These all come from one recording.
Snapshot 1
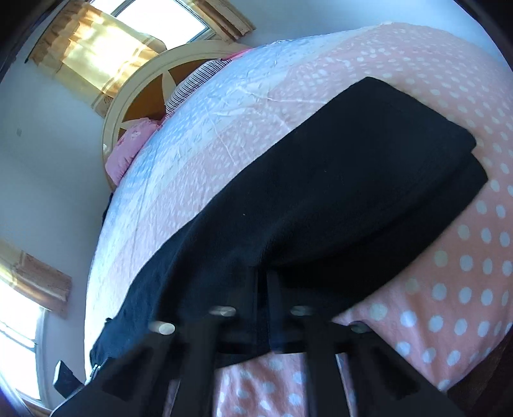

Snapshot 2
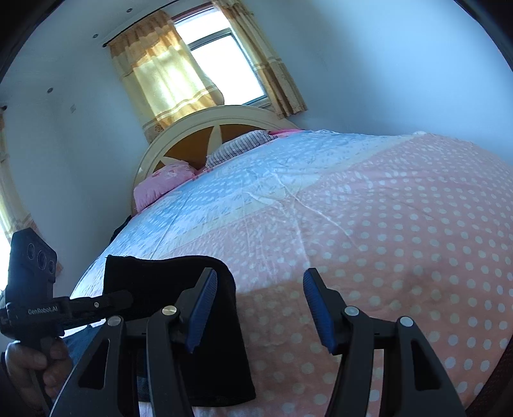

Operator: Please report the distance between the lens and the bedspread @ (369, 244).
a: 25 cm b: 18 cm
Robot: b
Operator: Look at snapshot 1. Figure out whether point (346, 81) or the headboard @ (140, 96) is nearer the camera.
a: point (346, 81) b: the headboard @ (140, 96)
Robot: a
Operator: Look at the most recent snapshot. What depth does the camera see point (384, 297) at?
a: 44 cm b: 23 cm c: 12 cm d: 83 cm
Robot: c
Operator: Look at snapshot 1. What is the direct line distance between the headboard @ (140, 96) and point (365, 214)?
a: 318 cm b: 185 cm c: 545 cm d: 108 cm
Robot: b
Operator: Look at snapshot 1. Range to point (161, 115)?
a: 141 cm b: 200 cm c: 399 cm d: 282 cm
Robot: a
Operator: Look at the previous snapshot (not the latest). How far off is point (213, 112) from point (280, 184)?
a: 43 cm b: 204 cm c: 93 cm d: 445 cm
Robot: a
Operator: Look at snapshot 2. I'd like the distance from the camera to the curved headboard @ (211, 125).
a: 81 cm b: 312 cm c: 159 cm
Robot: c
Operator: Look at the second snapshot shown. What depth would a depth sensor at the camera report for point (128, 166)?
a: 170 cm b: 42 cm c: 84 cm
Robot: a
